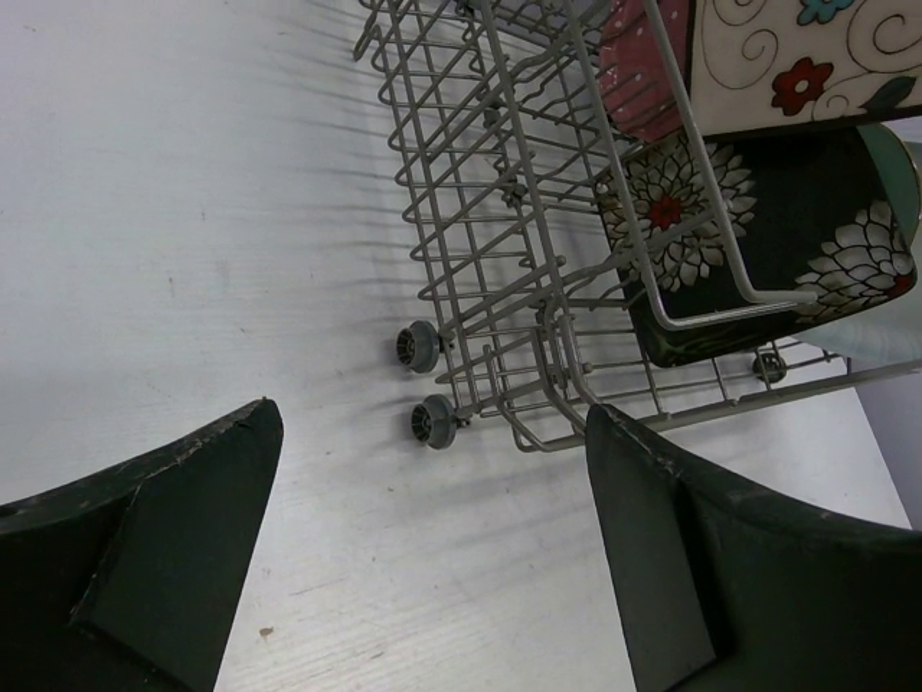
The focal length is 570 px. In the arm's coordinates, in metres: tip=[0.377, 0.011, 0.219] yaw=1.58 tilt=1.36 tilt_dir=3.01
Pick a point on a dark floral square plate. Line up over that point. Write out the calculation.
Dark floral square plate: at (808, 205)
Going straight down, the gripper lands at: (235, 512)
Gap right in the picture ≈ 0.342 m
Gap up in the picture ≈ 0.233 m
Picture right, in the arm's axes = (cos(yaw), sin(yaw)) = (cos(1.58), sin(1.58)) = (-0.009, 1.000)
Picture up, in the arm's axes = (-sin(yaw), cos(yaw)) = (-1.000, -0.009)
Move = gap right × picture right + gap up × picture up = 0.342 × (-0.009, 1.000) + 0.233 × (-1.000, -0.009) = (-0.236, 0.340) m
Target = tip + move = (0.377, 0.011) + (-0.236, 0.340) = (0.141, 0.351) m
Length of the move = √((-0.236)² + 0.340²) = 0.414 m
Already lined up (within 0.02 m)? 0.414 ≥ 0.02, so no
